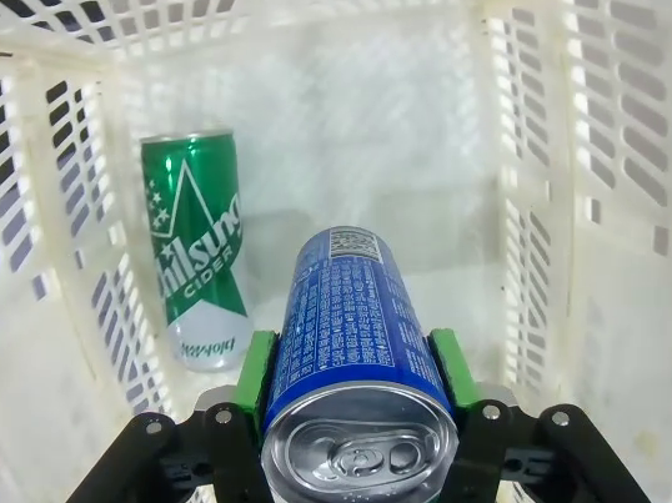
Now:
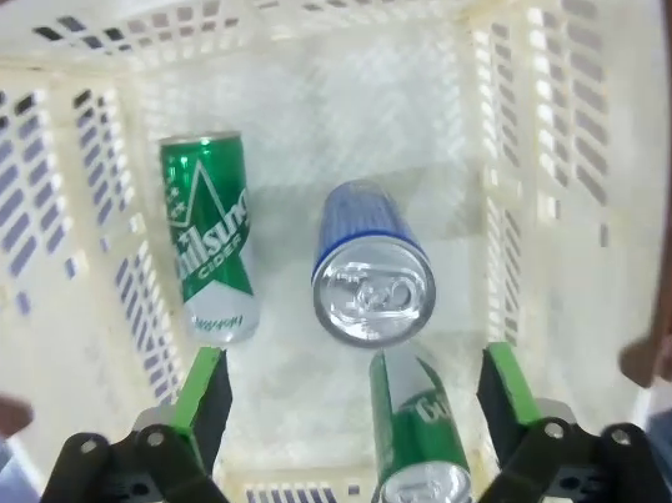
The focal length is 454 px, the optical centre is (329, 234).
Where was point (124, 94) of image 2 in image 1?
[104, 87]
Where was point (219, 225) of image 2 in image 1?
[207, 235]
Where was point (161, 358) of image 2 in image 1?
[146, 388]
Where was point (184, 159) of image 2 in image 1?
[168, 160]
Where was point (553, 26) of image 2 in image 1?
[594, 6]
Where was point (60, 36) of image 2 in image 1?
[29, 10]
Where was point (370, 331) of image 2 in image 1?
moved
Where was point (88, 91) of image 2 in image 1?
[63, 84]
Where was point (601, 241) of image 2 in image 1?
[656, 246]
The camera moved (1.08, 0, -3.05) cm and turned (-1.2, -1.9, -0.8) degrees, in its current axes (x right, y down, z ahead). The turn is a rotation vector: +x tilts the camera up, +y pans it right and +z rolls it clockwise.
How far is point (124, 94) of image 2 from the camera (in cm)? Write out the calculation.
In image 1: (104, 87)
Lens distortion: too large to triangulate
Estimated depth ≈ 27.5 cm
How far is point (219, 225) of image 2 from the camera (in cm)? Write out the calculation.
In image 1: (207, 235)
Lens distortion: small
Corrected for the turn = (207, 235) rotated by (1.2, 1.9, 0.8) degrees = (223, 224)
Parallax in x = 223 - 219 = 4 px, too small to triangulate
Estimated depth ≈ 26.0 cm
